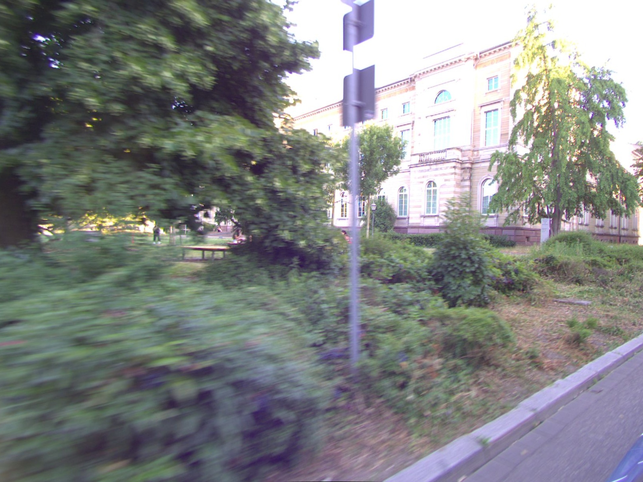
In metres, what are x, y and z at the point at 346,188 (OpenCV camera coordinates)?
(1.52, -3.03, 23.75)

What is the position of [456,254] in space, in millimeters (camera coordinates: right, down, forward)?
(2283, 223, 6673)

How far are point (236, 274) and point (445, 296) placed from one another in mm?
3559

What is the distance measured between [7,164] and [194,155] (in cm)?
220

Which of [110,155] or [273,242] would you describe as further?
[273,242]

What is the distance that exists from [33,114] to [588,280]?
12.0 meters

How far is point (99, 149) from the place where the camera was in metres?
4.60

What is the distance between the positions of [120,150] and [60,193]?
87 cm

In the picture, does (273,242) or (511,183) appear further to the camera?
(511,183)

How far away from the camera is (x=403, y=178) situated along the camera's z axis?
44331mm

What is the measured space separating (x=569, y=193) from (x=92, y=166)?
29.2 meters

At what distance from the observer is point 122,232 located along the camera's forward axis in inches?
158

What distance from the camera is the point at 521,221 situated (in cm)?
3494

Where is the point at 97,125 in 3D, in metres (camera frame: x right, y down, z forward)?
(-2.69, -1.34, 4.88)

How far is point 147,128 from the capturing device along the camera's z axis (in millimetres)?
4539

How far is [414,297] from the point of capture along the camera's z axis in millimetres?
6991

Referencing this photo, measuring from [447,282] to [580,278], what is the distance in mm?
5633

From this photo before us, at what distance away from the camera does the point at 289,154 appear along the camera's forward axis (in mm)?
6477

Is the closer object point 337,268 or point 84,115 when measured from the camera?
point 84,115

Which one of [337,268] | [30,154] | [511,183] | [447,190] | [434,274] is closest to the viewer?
[30,154]

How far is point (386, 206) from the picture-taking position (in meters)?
43.7

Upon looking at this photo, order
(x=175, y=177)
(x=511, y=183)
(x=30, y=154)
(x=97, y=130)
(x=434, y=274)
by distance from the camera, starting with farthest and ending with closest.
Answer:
(x=511, y=183) > (x=434, y=274) > (x=175, y=177) > (x=97, y=130) > (x=30, y=154)

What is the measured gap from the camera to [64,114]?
182 inches
